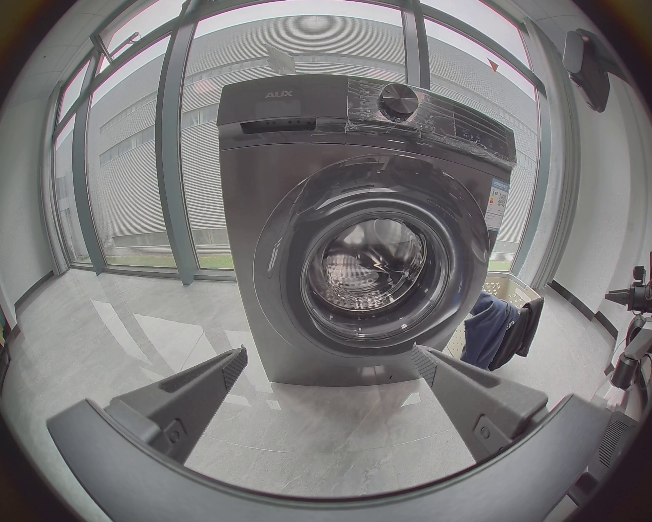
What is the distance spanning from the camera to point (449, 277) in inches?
12.58

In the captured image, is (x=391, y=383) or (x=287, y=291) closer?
(x=287, y=291)

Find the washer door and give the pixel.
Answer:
[374,273]

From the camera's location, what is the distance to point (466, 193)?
0.229 m

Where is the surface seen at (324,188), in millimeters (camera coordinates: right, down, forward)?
(-2, -105, 247)

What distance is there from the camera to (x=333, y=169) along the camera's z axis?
23.4 centimetres

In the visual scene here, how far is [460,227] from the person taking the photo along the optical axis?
0.263m

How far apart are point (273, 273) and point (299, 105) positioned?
0.282 m

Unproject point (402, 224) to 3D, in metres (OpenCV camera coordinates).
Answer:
(0.144, -0.068, 0.310)

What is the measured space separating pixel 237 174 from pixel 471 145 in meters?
0.415

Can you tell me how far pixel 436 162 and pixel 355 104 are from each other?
163 mm

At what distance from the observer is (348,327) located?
422mm

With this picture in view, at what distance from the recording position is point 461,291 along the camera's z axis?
320mm

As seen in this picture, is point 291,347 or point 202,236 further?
point 202,236

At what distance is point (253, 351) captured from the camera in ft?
2.253

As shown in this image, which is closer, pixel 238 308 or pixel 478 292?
pixel 478 292

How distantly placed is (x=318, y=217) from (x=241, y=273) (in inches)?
8.07

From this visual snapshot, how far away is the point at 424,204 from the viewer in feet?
0.834
